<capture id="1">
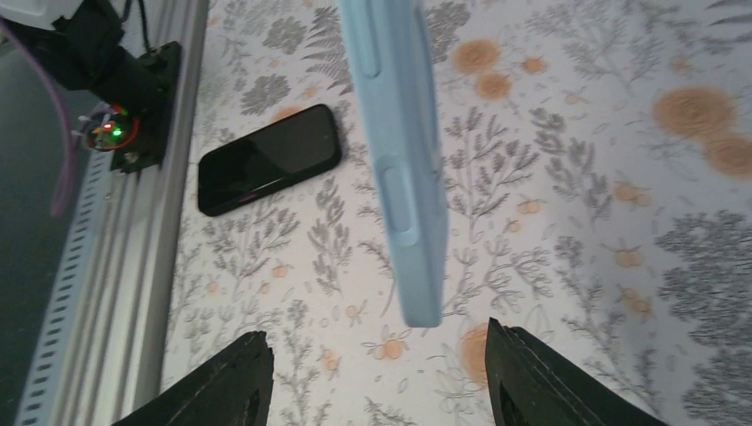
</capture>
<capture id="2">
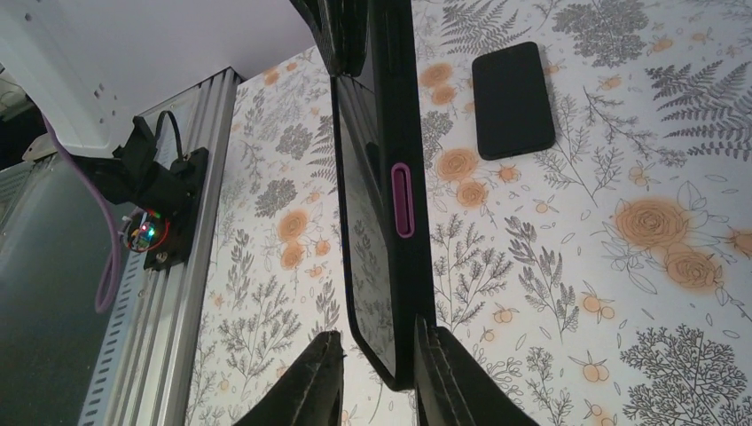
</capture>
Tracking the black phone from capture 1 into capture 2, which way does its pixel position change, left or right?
right
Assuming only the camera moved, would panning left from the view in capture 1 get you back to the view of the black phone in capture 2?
yes
